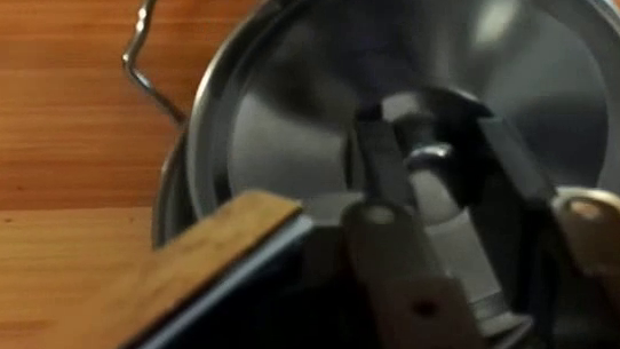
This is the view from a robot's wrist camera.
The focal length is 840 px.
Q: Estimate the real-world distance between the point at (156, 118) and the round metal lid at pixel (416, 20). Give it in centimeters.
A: roughly 7.3cm
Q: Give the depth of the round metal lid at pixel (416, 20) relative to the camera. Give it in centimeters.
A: roughly 16.8cm
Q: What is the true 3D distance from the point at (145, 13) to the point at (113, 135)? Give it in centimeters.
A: roughly 3.3cm
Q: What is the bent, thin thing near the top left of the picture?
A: It is a metal wire handle.
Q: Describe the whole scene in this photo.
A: A shiny, round metal lid rests on metal cookware on a wooden surface, seen from above. Dark gripper jaws with metal joints reach in from the bottom and close around the middle of the lid. The picture is rather blurry, especially near the camera.
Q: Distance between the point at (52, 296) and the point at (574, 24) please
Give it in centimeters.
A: roughly 14.7cm
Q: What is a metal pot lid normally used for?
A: Covering a pot while cooking
